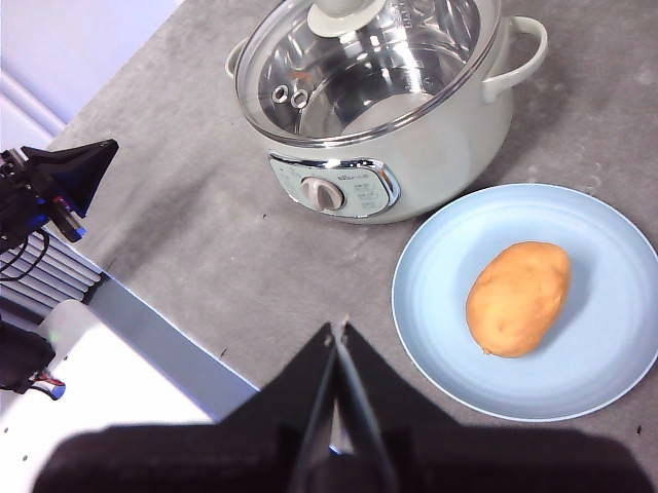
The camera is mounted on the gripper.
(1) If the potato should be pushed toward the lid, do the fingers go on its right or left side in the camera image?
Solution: right
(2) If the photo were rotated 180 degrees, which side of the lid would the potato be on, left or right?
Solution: left
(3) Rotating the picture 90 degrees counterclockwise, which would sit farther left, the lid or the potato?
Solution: the lid
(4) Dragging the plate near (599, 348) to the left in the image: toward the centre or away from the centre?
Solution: toward the centre
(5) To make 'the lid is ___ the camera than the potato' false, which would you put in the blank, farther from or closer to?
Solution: closer to
